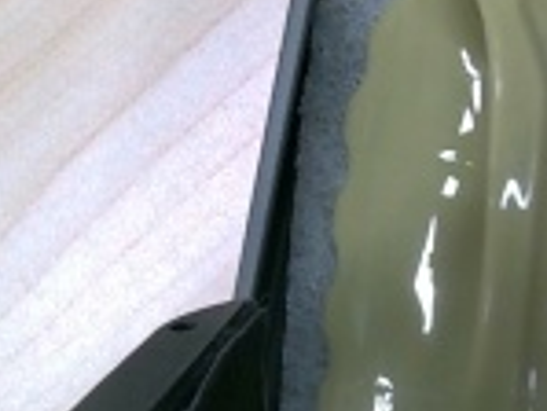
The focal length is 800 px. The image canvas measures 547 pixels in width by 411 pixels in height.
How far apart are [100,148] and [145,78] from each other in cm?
1.7

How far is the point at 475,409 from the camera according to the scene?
4.83 inches

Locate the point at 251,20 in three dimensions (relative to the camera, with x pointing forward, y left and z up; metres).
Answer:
(0.170, 0.003, 0.037)

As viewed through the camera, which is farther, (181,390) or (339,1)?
(339,1)

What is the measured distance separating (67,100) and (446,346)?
0.305ft

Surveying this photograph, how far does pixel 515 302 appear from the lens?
12.2cm

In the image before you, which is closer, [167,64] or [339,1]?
[339,1]

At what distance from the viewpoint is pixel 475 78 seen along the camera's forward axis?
0.129 meters

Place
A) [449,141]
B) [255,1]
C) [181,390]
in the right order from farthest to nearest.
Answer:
[255,1]
[449,141]
[181,390]

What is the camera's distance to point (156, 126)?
0.566 feet

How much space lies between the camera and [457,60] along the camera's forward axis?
131 mm

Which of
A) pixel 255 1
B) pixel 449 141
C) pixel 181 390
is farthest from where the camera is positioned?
pixel 255 1

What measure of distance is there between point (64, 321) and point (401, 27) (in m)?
0.092

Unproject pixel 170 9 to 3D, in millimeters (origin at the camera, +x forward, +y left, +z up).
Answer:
(172, 19, 38)

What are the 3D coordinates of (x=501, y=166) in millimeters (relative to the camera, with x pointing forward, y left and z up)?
(124, -36, 6)

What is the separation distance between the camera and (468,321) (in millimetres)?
124

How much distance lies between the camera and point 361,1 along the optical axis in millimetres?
147

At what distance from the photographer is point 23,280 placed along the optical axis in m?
0.177

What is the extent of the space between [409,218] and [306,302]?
26mm

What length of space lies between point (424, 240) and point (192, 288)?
0.198 feet

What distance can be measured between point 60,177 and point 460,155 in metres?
0.085

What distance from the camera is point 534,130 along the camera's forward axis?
0.123 meters

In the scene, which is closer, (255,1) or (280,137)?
(280,137)
